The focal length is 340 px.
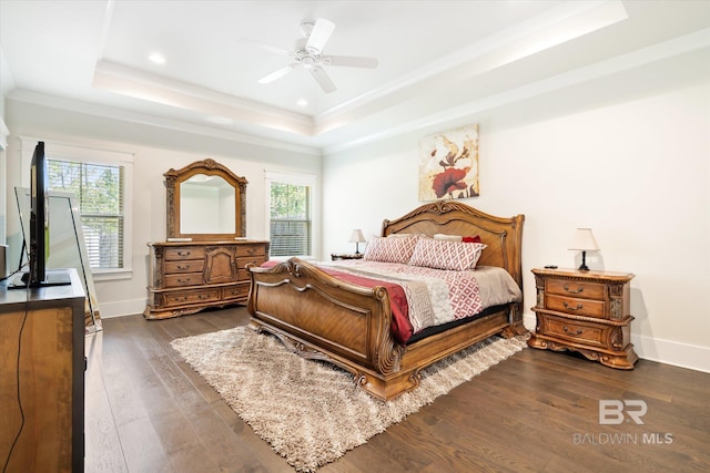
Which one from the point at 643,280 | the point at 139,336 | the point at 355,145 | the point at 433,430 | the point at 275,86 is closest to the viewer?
the point at 433,430

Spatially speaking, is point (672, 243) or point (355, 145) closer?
point (672, 243)

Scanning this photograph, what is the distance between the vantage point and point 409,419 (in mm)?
2072

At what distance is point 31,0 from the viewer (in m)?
2.38

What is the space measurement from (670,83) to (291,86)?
3897 mm

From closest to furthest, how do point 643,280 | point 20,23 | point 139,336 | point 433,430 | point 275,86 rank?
1. point 433,430
2. point 20,23
3. point 643,280
4. point 139,336
5. point 275,86

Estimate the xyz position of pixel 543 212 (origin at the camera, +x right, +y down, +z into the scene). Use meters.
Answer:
(2.07, -0.27, 3.76)

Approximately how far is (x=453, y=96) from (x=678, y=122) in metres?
2.07

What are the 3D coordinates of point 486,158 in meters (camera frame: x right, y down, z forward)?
(1.63, -0.96, 4.25)

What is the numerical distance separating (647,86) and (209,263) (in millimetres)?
5285

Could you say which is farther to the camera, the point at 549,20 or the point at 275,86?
the point at 275,86

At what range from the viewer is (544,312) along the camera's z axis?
324cm

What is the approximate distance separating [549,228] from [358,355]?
8.51 feet

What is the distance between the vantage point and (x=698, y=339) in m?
2.84

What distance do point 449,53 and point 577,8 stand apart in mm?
1158

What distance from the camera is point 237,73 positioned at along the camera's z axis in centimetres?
408

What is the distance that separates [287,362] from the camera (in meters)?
2.90

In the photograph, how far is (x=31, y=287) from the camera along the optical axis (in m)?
1.49

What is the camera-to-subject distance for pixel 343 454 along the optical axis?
1749 mm

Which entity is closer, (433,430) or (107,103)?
(433,430)

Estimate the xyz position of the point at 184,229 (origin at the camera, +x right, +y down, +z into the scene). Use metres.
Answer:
(-2.49, -0.10, 5.01)

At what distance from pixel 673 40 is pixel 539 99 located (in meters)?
1.11

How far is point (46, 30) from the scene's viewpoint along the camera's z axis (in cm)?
274
